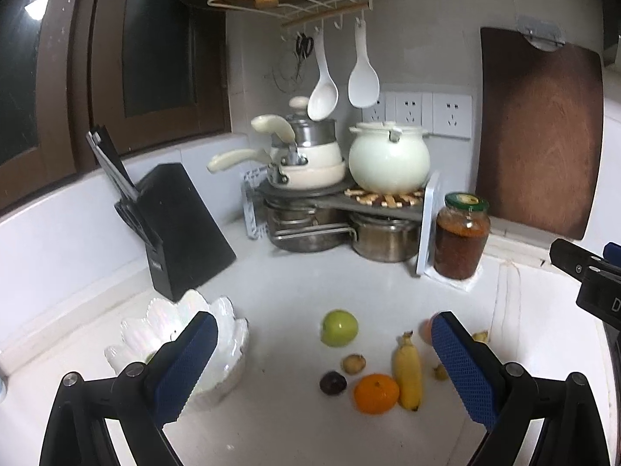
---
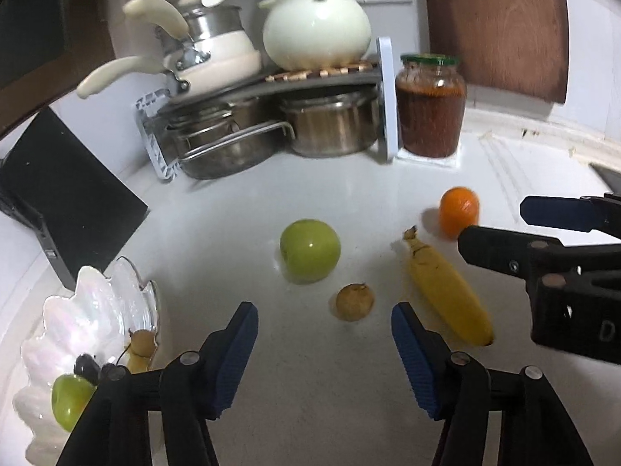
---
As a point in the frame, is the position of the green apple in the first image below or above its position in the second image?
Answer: below
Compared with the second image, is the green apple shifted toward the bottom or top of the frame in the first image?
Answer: bottom
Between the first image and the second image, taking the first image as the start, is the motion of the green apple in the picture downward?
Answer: no
